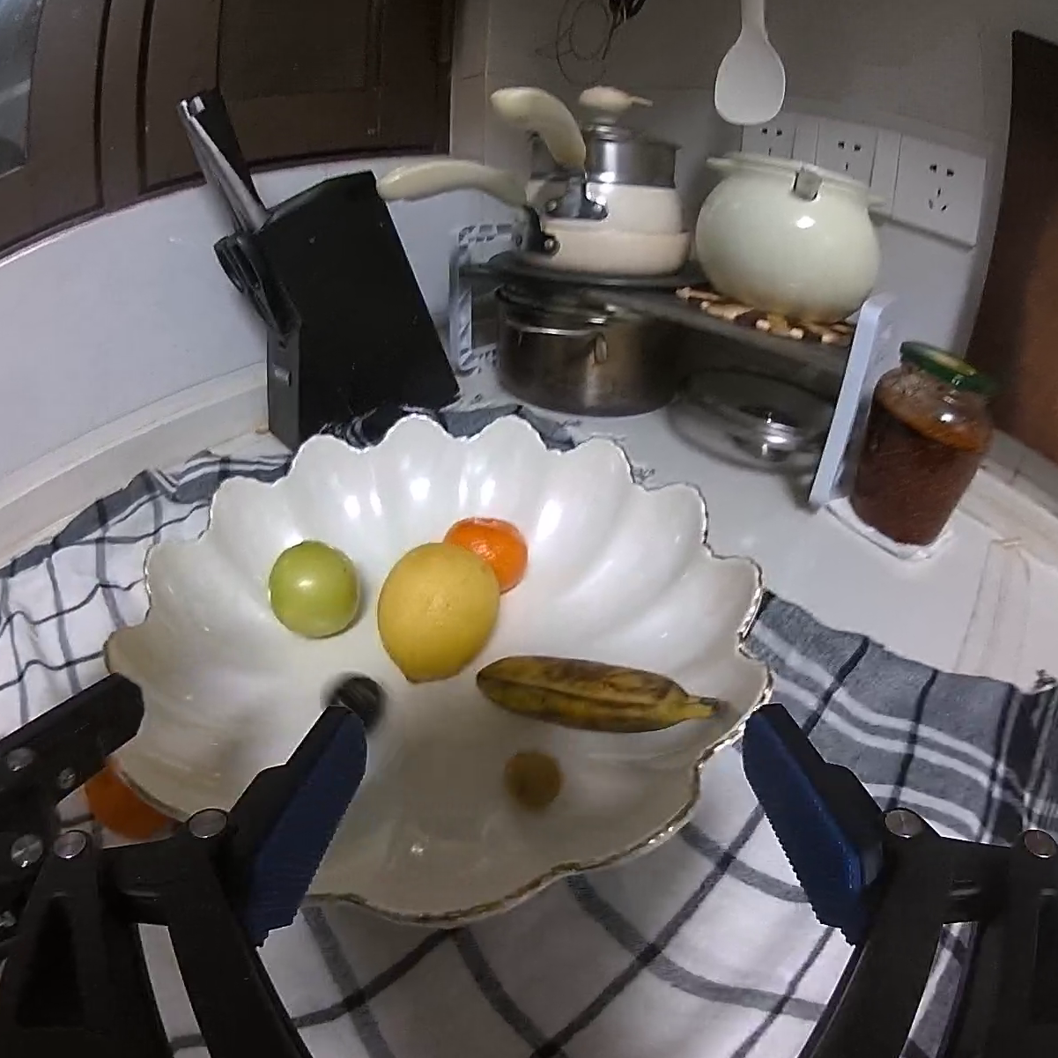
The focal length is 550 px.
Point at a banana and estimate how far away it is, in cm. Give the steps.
Position in the image: (567, 691)
Edges: (594, 729), (602, 663)
Span in pixels = sqrt((602 - 594)^2 + (729 - 663)^2) = 66 px
Physical span: about 2.7 cm
Distance from the camera = focal length * physical span / span in pixels = 550 * 2.7 / 66 = 22.5 cm
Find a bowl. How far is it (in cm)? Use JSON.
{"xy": [625, 584], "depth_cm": 28.6}
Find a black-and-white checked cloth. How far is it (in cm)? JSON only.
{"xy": [684, 970], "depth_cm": 15.4}
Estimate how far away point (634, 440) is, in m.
0.47
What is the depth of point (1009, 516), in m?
0.38
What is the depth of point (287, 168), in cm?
40.2
